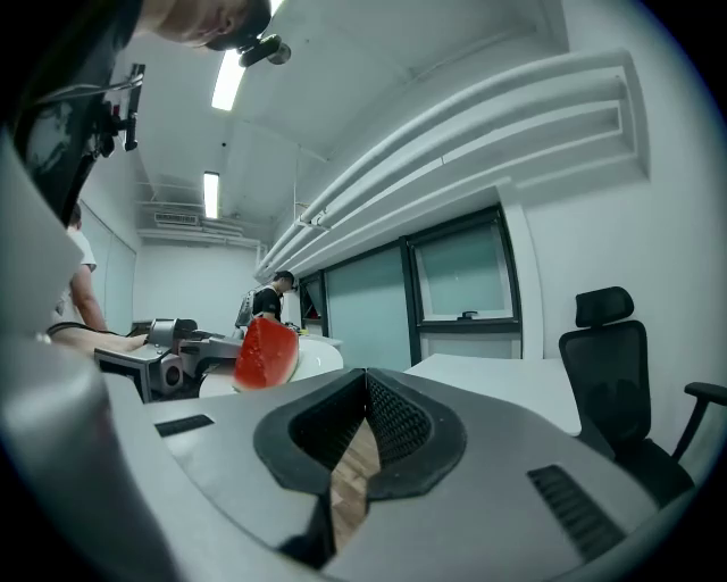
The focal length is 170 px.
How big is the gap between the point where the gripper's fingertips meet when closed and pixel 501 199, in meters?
1.216

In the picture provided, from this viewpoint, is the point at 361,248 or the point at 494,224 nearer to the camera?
the point at 494,224

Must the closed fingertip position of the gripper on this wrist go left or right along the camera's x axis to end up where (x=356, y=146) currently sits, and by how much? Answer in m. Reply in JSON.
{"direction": "left", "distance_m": 0.093}

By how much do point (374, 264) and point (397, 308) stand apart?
608 mm

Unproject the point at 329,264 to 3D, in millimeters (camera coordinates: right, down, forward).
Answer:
(-536, -372, 2575)

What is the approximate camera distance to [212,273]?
122.66 inches

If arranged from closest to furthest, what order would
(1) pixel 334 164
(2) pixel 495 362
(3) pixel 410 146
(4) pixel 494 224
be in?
(2) pixel 495 362, (3) pixel 410 146, (4) pixel 494 224, (1) pixel 334 164

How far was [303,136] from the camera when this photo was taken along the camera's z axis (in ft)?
5.317

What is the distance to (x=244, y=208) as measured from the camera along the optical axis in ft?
9.597

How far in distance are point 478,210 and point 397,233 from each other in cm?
72.6

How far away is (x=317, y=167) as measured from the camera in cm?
219.9

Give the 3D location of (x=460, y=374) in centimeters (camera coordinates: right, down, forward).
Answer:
(47.8, 43.0, 74.2)

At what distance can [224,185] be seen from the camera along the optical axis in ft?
7.171

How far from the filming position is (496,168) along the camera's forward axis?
774mm

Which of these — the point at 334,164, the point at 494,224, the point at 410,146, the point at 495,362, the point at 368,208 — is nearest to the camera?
the point at 495,362

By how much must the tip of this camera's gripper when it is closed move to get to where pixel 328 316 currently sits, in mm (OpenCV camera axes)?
(-600, 417, 2712)

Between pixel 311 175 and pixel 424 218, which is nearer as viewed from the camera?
pixel 424 218

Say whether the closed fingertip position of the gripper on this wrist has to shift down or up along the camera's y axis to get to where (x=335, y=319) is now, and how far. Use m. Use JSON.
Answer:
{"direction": "down", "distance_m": 0.445}

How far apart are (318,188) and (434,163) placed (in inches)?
68.69

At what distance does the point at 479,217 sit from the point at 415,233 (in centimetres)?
59.1

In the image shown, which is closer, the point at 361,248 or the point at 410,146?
the point at 410,146

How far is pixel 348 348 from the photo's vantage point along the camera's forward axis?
8.013 feet

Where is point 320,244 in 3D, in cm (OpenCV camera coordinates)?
(-59.2, -58.5, 222.2)

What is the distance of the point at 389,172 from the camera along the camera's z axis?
100.6 centimetres

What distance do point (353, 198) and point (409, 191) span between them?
17.34 inches

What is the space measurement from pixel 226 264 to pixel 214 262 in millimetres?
296

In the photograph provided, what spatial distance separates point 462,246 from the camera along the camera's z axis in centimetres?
127.8
